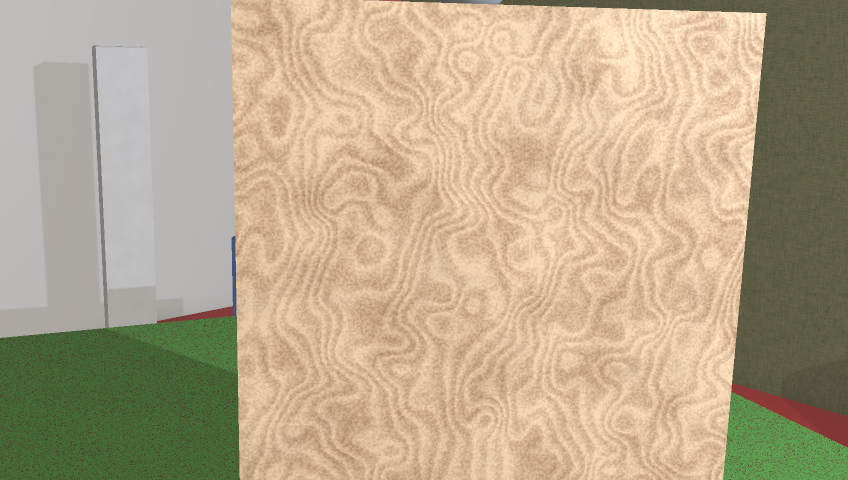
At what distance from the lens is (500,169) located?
1.807ft

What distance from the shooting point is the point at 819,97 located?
2920 millimetres

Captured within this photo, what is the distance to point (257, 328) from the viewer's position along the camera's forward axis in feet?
1.785

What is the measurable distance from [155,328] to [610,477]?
0.912 meters

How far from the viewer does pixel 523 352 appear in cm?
57.7

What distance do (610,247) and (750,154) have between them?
0.105 meters

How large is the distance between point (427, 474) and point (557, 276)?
0.148m

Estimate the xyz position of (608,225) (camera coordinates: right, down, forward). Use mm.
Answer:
(113, -9, 570)

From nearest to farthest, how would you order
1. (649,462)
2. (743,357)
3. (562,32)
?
(562,32), (649,462), (743,357)

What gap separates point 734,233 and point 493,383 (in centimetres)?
17.9

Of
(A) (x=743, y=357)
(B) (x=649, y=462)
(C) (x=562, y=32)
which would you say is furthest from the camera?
(A) (x=743, y=357)

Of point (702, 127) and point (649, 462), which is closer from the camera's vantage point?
point (702, 127)

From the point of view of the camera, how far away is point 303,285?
0.544 meters

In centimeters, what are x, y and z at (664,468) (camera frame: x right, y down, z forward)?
(15.8, 15.0, 61.1)

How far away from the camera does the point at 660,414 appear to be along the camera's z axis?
0.603 m

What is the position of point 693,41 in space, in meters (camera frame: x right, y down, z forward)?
(0.161, -0.119, 0.556)

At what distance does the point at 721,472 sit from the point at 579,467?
0.100 metres

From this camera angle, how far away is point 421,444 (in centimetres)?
57.7

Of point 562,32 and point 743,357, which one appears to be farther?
point 743,357

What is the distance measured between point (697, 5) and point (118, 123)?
195.3 centimetres

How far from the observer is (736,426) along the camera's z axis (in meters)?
1.047

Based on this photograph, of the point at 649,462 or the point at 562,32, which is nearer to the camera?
the point at 562,32

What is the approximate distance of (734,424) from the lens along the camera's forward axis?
3.454ft
